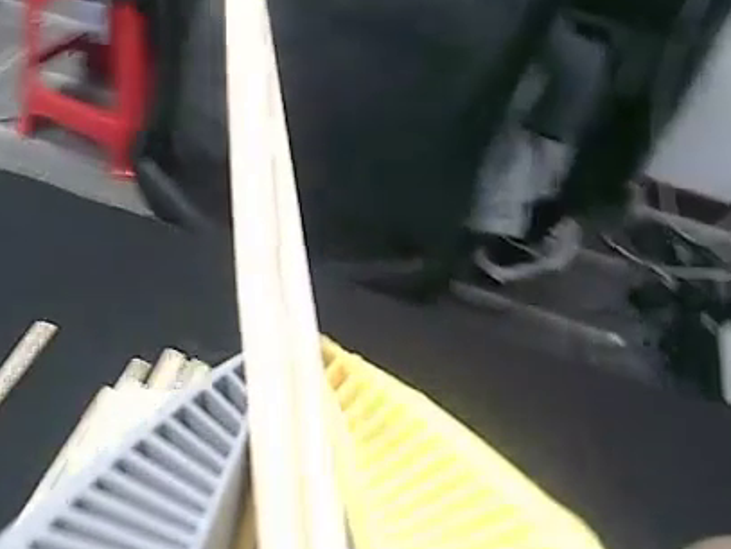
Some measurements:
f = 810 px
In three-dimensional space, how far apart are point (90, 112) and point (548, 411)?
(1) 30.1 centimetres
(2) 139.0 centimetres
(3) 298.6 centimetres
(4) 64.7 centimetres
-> 2
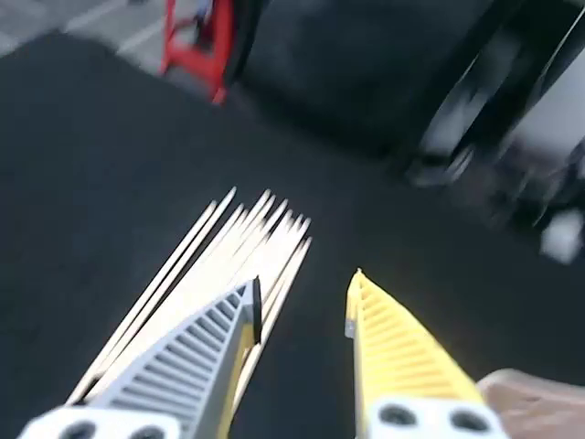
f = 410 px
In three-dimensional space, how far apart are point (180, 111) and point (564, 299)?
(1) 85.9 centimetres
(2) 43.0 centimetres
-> 2
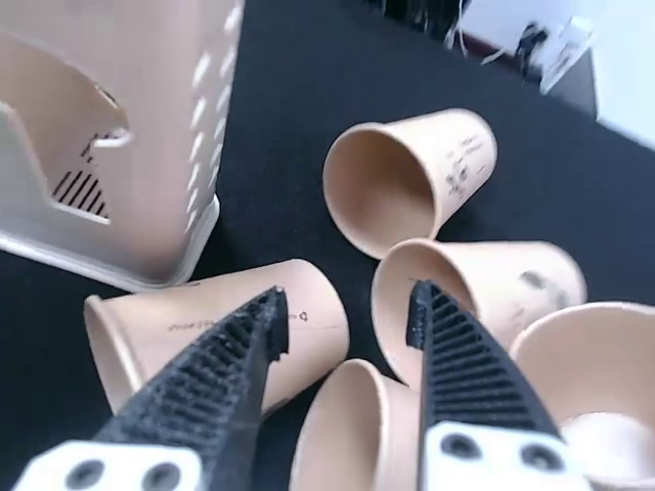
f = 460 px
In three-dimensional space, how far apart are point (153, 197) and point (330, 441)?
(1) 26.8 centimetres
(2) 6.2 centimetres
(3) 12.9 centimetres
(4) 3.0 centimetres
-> 3
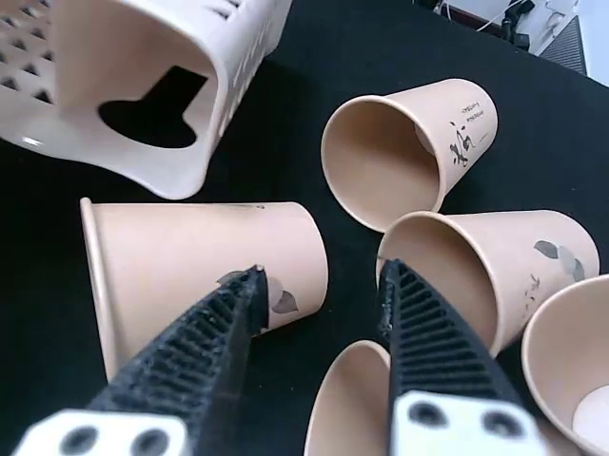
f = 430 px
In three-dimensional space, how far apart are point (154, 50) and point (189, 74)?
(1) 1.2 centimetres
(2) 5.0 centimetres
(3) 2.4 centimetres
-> 3
